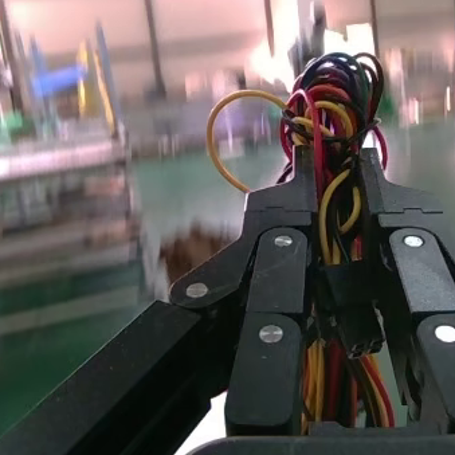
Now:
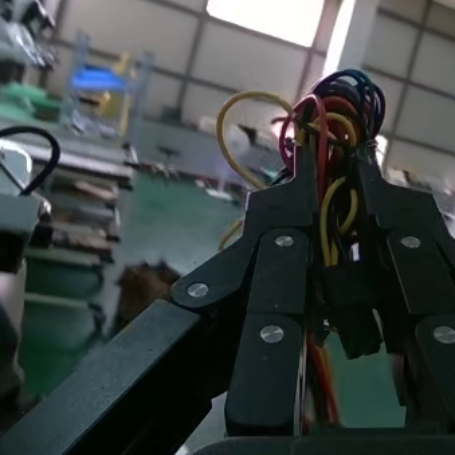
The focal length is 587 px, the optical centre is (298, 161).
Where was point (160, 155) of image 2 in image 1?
[160, 129]
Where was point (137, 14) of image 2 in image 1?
[79, 4]
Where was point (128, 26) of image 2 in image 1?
[75, 20]
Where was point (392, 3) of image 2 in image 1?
out of view
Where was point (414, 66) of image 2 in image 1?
out of view
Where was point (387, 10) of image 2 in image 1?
out of view
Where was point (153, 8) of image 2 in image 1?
out of view
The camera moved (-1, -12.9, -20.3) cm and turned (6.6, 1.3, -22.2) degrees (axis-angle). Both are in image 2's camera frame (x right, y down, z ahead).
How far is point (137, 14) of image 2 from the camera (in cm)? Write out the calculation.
Match in image 1: (79, 4)
Lens distortion: small
Corrected for the turn = (79, 4) rotated by (-6.6, -1.3, 22.2) degrees = (132, 1)
Disparity in y = 1 - 14 = -13 px
Pixels from centre = 1 - 161 = -160 px
Depth = (focal length × move down - pixels from centre × move ahead) / disparity = (587 × (-12.9) - (-160) × (-20.3)) / (-13) = (-7572.3 - 3248) / (-13) = -10820.3 / (-13) = 832.3 cm
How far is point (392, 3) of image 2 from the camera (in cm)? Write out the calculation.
Match in image 1: out of view, so can't triangulate
Depth by eye ≈ 874.2 cm
